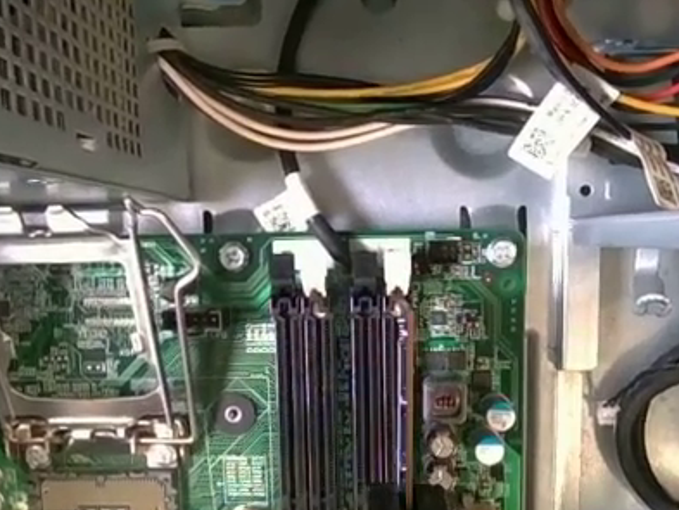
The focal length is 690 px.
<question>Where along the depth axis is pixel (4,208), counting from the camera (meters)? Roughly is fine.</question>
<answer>Around 0.16 meters</answer>
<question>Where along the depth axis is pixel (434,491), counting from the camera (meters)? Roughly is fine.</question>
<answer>Around 0.16 meters</answer>
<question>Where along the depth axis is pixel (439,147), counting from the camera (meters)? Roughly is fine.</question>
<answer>Around 0.19 meters</answer>
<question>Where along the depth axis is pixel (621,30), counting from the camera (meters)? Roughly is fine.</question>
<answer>Around 0.16 meters</answer>
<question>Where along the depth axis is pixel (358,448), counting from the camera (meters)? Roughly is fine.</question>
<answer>Around 0.18 meters</answer>
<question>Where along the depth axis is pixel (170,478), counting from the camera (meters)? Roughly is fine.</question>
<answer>Around 0.18 meters</answer>
